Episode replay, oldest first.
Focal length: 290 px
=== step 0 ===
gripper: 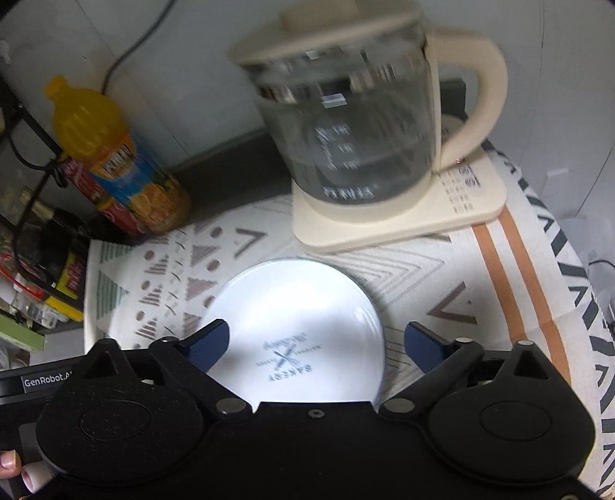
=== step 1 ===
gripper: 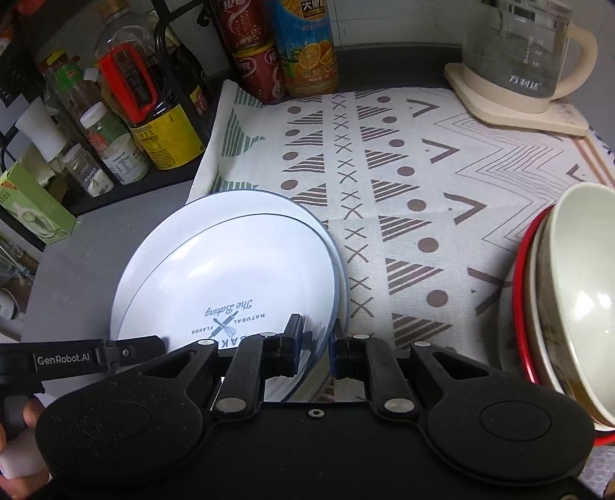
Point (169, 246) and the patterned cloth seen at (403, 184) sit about 222 mm from each other.
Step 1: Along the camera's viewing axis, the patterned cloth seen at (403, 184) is 267 mm out.
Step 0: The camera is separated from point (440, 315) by 224 mm.
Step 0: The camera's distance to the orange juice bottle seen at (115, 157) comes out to 263 mm.
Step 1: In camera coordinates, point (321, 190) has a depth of 279 mm.
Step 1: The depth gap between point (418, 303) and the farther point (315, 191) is 69 mm.
